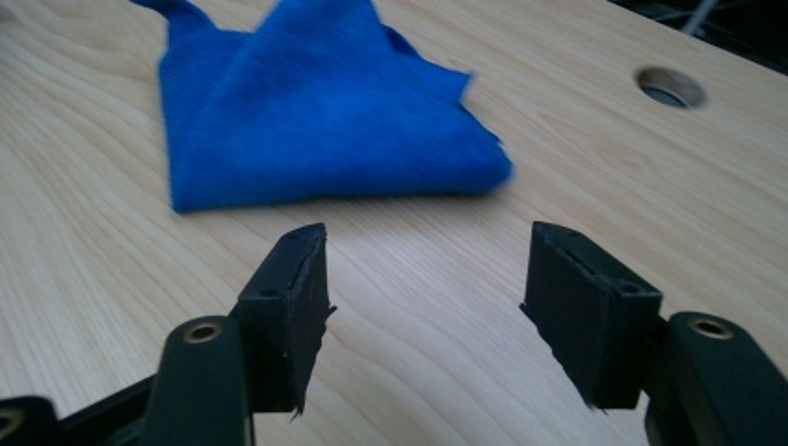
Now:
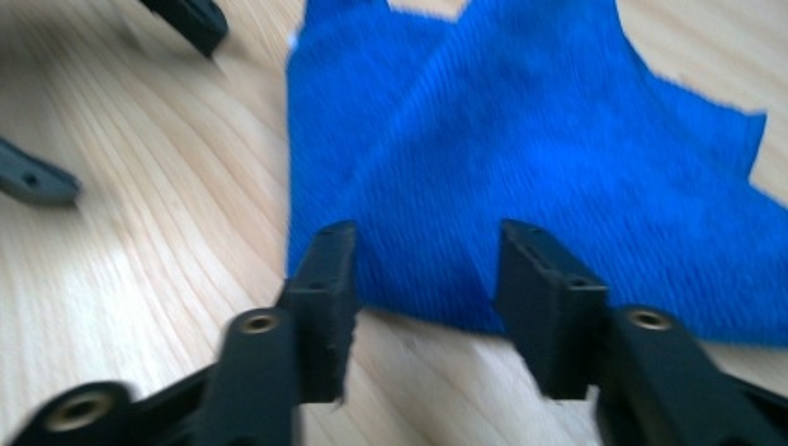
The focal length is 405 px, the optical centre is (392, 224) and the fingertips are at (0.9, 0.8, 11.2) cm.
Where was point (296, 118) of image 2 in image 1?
[166, 105]
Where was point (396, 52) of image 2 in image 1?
[221, 54]
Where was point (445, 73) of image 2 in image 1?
[247, 58]
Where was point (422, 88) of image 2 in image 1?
[232, 68]
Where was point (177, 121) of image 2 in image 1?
[86, 122]
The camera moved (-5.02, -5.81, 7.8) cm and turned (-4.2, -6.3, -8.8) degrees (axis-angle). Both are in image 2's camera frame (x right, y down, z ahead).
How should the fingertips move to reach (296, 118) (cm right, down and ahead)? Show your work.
Same point in image 1: (166, 105)
Lens distortion: small
With the camera's turn undone = (166, 105) rotated by (4.2, 6.3, 8.8) degrees = (238, 50)
Parallax in y = 50 - 118 = -68 px
Pixels from centre = 50 - 224 = -174 px
Depth = (focal length * move down - pixels from centre * move ahead) / parallax = (405 * (-5.81) - (-174) * 7.8) / (-68) = (-2353.05 - (-1357.2)) / (-68) = -995.85 / (-68) = 14.6 cm
Right of the camera = (x - centre x) * depth / focal length = (296 - 392) * 14.6 / 405 = -3.5 cm
Down from the camera = (y - centre y) * depth / focal length = (118 - 224) * 14.6 / 405 = -3.8 cm
Offset = (right, down, depth) - fingertips = (-3.5, -3.8, 14.6) - (0.9, 0.8, 11.2) = (-4.4, -4.6, 3.4) cm
Between the fingers? no
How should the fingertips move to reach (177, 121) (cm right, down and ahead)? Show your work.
Same point in image 1: (86, 122)
Lens distortion: small
With the camera's turn undone = (86, 122) rotated by (4.2, 6.3, 8.8) degrees = (164, 58)
Parallax in y = 58 - 121 = -63 px
Pixels from centre = 58 - 224 = -166 px
Depth = (focal length * move down - pixels from centre * move ahead) / parallax = (405 * (-5.81) - (-166) * 7.8) / (-63) = (-2353.05 - (-1294.8)) / (-63) = -1058.25 / (-63) = 16.8 cm
Right of the camera = (x - centre x) * depth / focal length = (177 - 392) * 16.8 / 405 = -8.9 cm
Down from the camera = (y - centre y) * depth / focal length = (121 - 224) * 16.8 / 405 = -4.3 cm
Offset = (right, down, depth) - fingertips = (-8.9, -4.3, 16.8) - (0.9, 0.8, 11.2) = (-9.8, -5.1, 5.6) cm
Between the fingers? no
